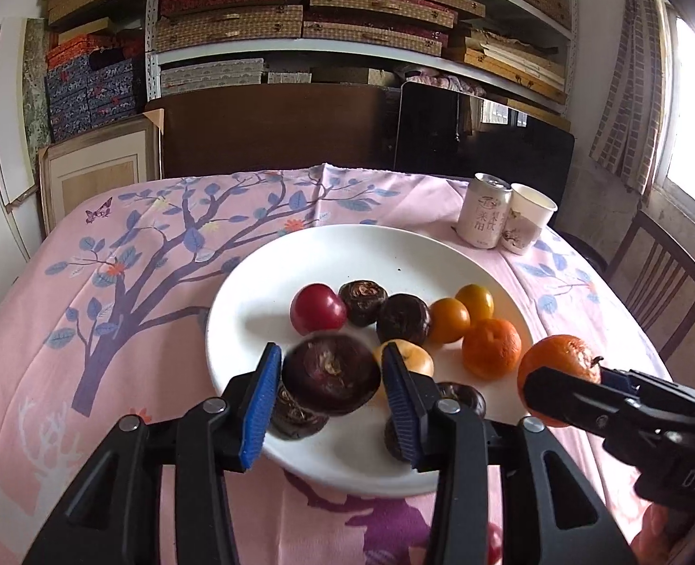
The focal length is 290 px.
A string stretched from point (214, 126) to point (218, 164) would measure 14.6 centimeters.
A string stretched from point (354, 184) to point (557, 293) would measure 34.9 centimeters.
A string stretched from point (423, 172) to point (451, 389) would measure 100.7 centimeters.
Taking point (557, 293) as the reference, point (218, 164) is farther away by 62.4 centimeters.
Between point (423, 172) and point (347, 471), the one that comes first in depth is point (347, 471).
